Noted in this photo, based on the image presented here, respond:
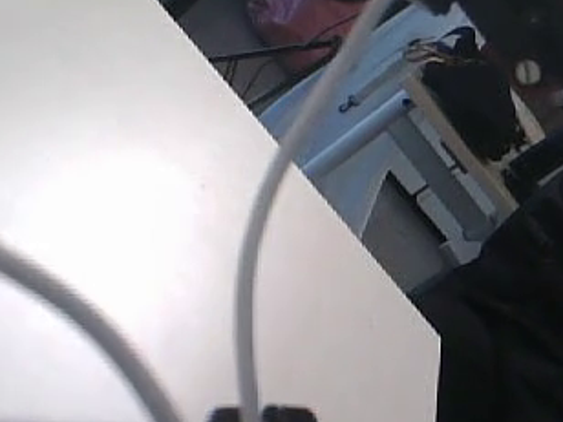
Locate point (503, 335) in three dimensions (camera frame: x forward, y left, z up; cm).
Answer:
(109.6, -26.9, -15.1)

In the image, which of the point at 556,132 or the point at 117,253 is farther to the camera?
the point at 556,132

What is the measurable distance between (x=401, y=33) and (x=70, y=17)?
5.820 feet

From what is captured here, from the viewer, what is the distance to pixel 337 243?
0.847 meters

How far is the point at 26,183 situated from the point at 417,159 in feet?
5.395

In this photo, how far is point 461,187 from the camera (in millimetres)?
2075

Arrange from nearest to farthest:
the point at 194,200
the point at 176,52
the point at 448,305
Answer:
the point at 194,200 < the point at 176,52 < the point at 448,305

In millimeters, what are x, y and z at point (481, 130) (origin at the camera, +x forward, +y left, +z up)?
(1786, -393, 158)

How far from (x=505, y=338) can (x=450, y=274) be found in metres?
0.156

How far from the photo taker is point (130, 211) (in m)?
0.579

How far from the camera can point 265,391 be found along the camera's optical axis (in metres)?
0.579

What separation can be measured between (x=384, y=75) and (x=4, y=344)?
1881mm

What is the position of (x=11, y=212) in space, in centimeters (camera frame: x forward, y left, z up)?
(48.1, 14.5, -0.1)

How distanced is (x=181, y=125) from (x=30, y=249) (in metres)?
0.274

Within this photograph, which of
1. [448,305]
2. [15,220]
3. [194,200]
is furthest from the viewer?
[448,305]

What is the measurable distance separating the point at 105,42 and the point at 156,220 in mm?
181

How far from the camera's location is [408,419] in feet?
2.392

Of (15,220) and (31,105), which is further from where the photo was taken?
(31,105)

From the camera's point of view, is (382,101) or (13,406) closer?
(13,406)

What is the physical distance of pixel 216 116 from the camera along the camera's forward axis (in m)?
0.800

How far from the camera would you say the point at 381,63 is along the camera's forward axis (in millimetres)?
2322

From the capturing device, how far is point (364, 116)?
83.56 inches

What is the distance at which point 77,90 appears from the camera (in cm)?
62.5
